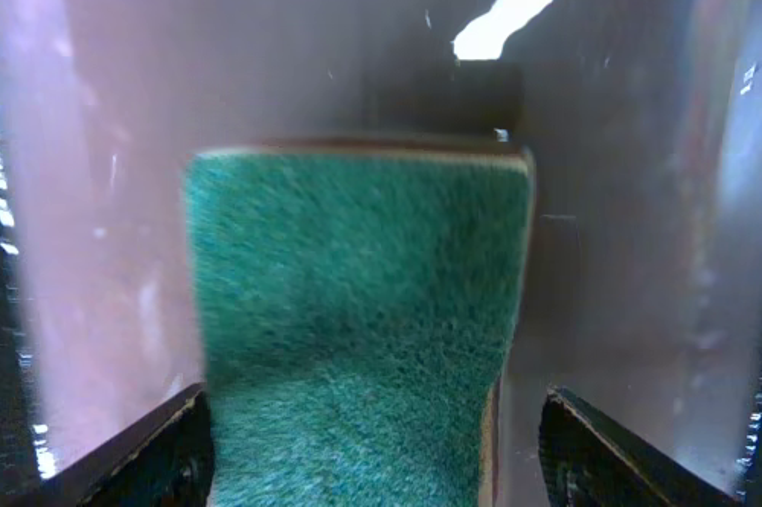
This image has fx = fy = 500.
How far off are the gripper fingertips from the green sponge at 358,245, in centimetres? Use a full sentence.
The Euclidean distance from the gripper fingertips to the green sponge at 358,245 is 3.7 centimetres.

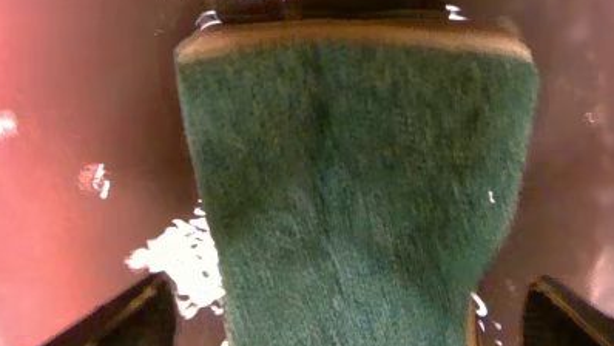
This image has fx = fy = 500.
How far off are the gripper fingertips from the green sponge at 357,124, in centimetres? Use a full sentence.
The Euclidean distance from the gripper fingertips to the green sponge at 357,124 is 3.6 centimetres.

